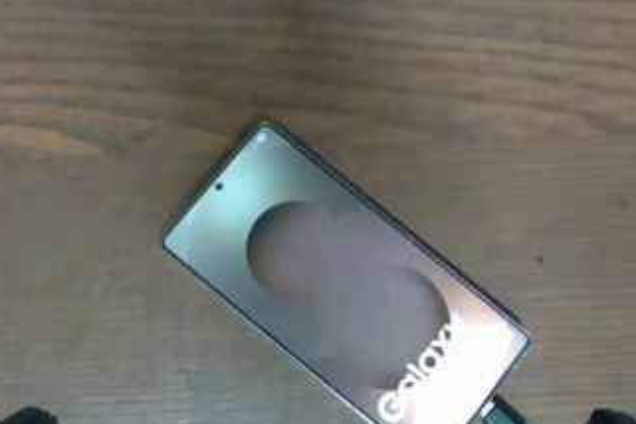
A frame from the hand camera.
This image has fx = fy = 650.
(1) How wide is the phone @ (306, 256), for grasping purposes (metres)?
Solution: roughly 0.077 m
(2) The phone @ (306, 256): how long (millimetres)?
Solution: 160 mm end to end.
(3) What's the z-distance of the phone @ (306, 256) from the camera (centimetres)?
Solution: Close to 29.4 cm.
